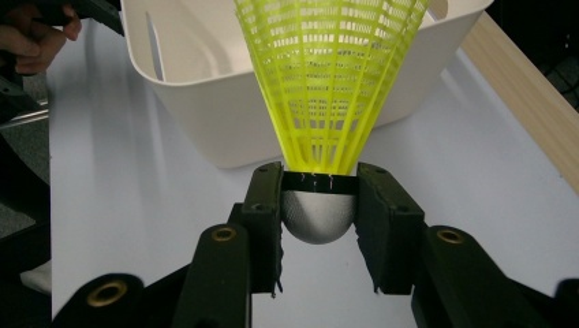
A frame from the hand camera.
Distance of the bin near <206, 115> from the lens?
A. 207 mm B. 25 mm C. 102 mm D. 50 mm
A
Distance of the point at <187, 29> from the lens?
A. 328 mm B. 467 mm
A
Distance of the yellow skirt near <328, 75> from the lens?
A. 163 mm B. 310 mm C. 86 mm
C
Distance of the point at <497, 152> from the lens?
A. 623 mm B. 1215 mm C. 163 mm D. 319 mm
D
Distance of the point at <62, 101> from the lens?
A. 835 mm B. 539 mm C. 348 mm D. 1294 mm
C
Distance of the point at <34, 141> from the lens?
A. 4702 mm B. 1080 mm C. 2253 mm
B
